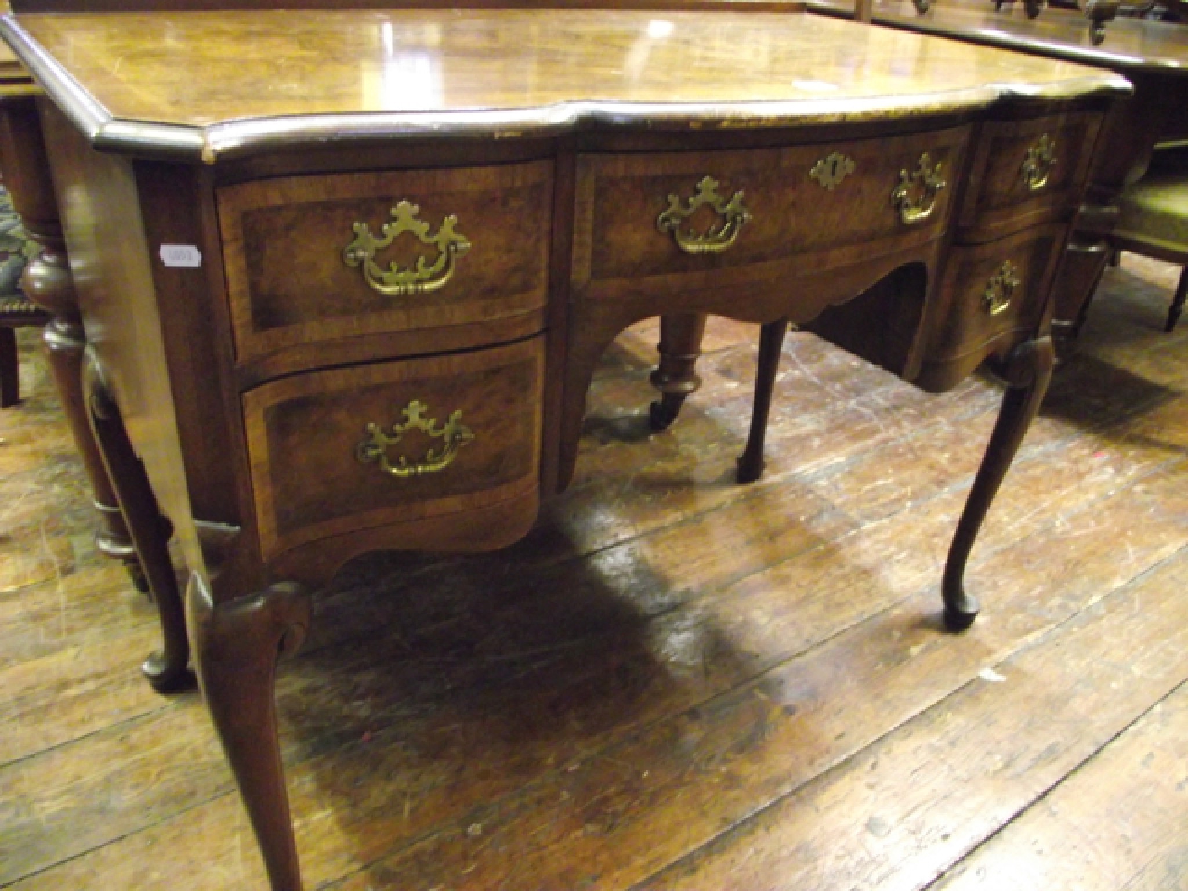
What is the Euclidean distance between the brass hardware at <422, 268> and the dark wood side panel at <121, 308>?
0.30 meters or so.
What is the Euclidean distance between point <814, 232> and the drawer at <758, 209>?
0.09 meters or so.
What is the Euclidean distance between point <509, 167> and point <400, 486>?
0.32 meters or so.
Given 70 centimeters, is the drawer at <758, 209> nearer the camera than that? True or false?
False
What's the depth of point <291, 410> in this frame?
Approximately 1.13 meters.
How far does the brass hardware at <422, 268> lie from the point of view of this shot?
Close to 1.12 meters.
